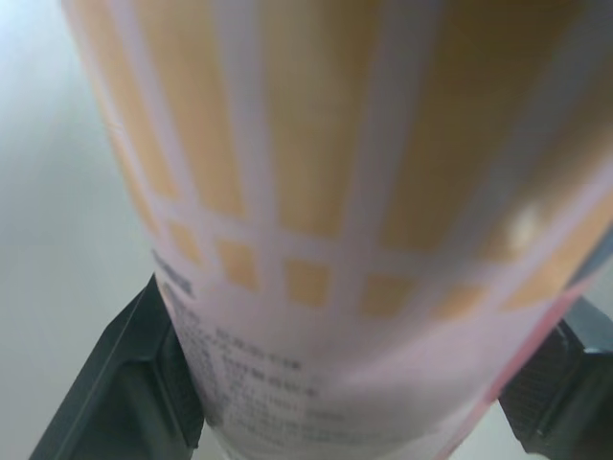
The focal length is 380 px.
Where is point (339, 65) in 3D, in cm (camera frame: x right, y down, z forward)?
(0.3, -1.5, 3.6)

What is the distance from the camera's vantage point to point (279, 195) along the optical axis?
1.71 inches

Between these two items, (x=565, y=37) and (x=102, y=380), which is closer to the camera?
(x=565, y=37)

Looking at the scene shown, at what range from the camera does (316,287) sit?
4.8 cm

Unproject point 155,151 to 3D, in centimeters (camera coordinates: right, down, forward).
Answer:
(-2.0, -0.9, 4.8)

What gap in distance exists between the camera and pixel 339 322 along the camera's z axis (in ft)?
0.17

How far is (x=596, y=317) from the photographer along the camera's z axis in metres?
0.06

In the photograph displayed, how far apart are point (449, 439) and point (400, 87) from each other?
0.217 ft

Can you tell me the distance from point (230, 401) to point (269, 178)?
0.04 metres

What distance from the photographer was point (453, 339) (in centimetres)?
5.4

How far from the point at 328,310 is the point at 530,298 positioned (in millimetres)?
30

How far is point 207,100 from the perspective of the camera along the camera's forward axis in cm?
4.1

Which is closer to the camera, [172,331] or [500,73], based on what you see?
[500,73]

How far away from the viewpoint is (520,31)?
0.03 meters

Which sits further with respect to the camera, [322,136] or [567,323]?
[567,323]

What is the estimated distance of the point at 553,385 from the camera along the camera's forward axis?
61 mm

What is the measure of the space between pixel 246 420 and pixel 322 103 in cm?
5.1

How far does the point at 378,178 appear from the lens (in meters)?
0.04

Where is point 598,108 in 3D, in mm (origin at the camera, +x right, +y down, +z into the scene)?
(30, -12, 39)
